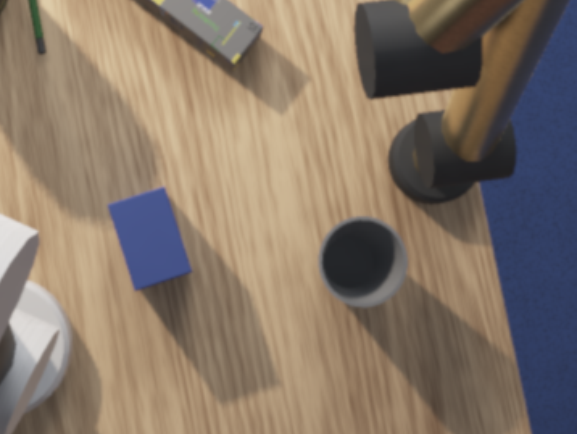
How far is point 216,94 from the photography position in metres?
0.937

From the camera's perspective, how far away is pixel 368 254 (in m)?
0.938

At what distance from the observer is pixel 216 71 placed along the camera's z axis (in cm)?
93.8

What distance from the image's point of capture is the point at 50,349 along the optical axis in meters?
0.796

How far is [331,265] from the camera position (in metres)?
0.934
